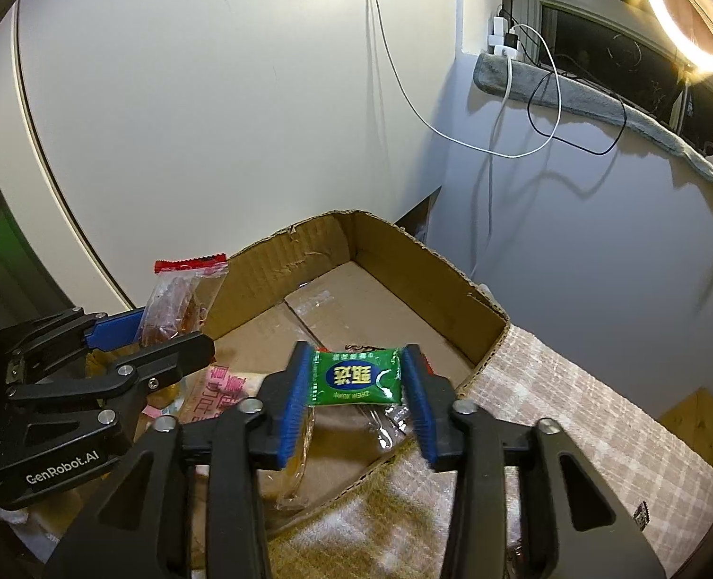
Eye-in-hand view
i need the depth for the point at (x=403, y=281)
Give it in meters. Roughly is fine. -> 0.23 meters or so.
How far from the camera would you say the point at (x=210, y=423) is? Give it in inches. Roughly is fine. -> Approximately 3 inches.
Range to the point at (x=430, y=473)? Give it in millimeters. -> About 150 millimeters from the camera.
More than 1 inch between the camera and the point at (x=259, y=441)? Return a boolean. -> True
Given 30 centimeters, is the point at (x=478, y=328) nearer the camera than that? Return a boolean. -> True
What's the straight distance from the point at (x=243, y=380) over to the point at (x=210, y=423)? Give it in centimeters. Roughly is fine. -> I'd say 10 centimeters.
